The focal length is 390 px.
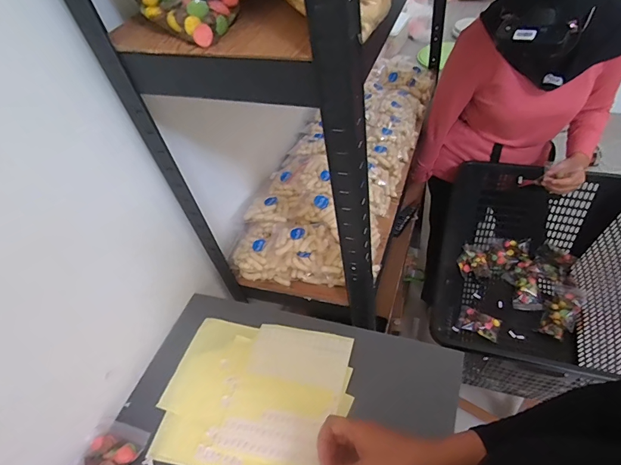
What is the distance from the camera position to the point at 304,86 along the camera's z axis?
1.357ft

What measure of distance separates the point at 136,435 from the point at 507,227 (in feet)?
3.220

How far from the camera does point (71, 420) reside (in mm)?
567

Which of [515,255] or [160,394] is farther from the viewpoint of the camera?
[515,255]

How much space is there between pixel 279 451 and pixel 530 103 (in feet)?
2.726

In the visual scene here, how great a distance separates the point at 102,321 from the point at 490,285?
922 millimetres

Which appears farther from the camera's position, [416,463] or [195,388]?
[195,388]

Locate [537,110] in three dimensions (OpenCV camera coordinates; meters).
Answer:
(0.490, -0.262, 0.826)

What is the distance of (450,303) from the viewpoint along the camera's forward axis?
104.6cm

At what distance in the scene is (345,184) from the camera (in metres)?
0.489

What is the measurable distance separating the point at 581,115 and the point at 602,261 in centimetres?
34.9

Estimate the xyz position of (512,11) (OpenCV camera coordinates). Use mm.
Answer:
(315, -341, 612)

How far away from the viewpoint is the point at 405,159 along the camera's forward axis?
0.914m

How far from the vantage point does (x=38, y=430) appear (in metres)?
0.536

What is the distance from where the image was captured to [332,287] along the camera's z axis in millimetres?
719

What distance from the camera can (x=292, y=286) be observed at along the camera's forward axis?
740 millimetres

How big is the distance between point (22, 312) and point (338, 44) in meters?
0.512

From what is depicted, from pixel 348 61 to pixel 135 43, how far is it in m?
0.238

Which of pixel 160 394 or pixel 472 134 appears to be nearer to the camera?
pixel 160 394

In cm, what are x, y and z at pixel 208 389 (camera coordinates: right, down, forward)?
(-15.5, 24.3, 60.0)

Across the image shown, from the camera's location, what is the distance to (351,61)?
0.392 metres

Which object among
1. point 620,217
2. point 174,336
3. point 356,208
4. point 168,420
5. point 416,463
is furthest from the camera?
point 620,217

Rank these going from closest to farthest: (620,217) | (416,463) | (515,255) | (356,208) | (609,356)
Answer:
(416,463) → (356,208) → (609,356) → (620,217) → (515,255)
